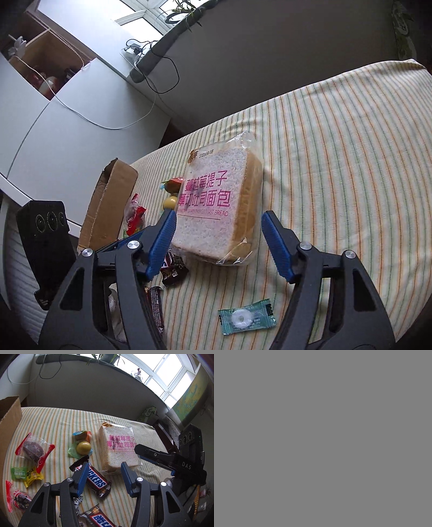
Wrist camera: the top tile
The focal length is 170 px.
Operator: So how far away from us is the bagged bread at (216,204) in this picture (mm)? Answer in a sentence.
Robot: The camera is separated from the bagged bread at (216,204) by 126 mm.
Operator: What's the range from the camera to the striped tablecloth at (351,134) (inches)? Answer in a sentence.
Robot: The striped tablecloth at (351,134) has a depth from the camera of 4.4 in.
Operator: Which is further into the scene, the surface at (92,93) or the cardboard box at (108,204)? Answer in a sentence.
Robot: Measured from the camera, the farther of the surface at (92,93) and the cardboard box at (108,204) is the surface at (92,93).
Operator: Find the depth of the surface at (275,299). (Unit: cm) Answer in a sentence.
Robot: The surface at (275,299) sits 9.0 cm from the camera.
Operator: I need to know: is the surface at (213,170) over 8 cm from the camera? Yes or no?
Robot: yes
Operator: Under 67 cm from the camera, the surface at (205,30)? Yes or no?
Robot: yes
